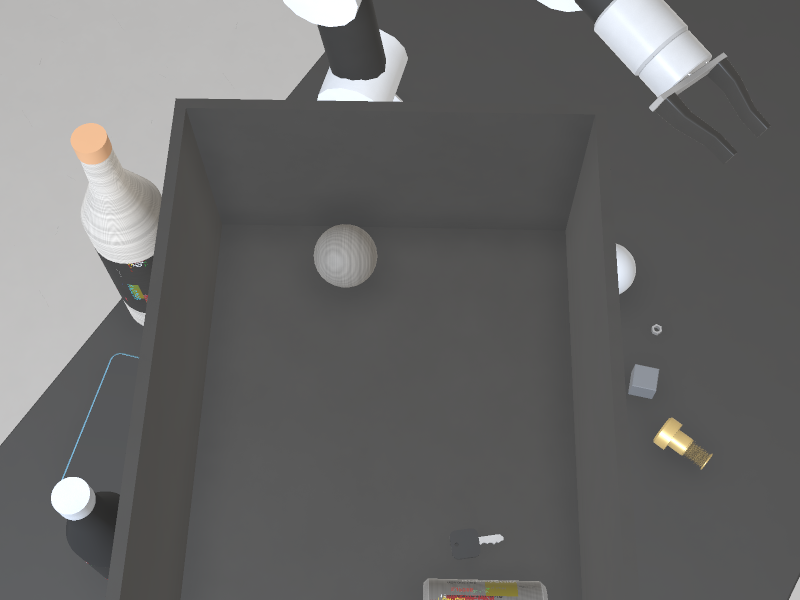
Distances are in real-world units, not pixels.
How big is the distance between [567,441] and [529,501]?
0.074 m

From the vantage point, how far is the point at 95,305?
1.892m

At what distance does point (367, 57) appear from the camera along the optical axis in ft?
3.615

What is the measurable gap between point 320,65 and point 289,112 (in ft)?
1.014

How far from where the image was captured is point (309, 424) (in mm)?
1111

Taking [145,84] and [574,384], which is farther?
[145,84]

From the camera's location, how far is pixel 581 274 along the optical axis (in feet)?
3.537

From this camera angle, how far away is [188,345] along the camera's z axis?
104.9 cm

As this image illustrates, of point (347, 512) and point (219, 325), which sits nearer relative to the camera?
point (347, 512)

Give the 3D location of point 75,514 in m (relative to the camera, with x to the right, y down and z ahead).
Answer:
(-0.249, 0.165, 0.843)

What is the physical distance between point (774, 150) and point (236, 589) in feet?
2.502

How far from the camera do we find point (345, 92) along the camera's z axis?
3.693 feet

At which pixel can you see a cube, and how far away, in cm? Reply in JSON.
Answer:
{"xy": [643, 381], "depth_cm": 110.4}

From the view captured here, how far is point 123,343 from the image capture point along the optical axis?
3.789 ft

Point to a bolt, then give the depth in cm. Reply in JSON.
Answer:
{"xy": [680, 442], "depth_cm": 107.6}

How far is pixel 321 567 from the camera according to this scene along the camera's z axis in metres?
1.048

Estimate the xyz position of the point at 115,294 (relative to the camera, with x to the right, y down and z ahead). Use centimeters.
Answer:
(-49.3, -1.0, 190.0)

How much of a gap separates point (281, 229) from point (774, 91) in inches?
23.58

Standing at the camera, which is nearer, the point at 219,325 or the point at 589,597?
the point at 589,597
